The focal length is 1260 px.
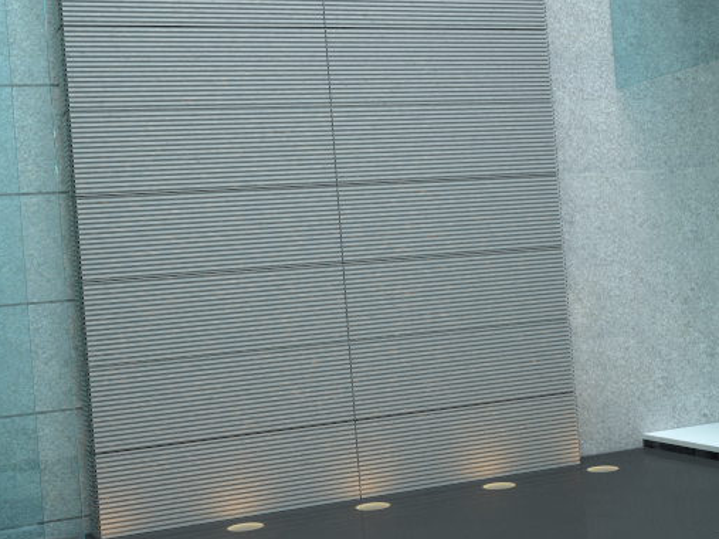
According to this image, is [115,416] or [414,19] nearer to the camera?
[115,416]

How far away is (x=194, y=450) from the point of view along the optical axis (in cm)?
477

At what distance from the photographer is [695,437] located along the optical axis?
5378mm

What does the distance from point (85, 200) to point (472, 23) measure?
1.73 metres

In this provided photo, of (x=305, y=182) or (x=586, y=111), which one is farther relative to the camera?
(x=586, y=111)

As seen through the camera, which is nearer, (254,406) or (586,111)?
(254,406)

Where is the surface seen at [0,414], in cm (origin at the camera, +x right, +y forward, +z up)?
(-80, 289, -32)

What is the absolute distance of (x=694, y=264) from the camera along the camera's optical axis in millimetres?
5750

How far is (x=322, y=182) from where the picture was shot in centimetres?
496

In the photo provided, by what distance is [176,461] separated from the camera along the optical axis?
4.74 meters

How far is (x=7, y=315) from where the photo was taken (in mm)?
2902

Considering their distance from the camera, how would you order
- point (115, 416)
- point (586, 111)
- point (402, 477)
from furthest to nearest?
point (586, 111)
point (402, 477)
point (115, 416)

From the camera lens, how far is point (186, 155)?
4.79m

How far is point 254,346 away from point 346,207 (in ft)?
2.15

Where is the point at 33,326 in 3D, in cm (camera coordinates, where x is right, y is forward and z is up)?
(-73, 292, -13)

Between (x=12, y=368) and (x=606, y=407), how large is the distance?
3290mm

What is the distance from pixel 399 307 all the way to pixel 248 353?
64cm

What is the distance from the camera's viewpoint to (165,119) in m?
4.77

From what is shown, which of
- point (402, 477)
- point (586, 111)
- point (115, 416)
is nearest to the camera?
point (115, 416)

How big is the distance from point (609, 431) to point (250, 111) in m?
2.15

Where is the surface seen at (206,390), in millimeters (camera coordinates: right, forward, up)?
(-568, 4781, -453)

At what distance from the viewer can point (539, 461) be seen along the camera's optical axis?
5.25m

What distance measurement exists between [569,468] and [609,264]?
37.9 inches
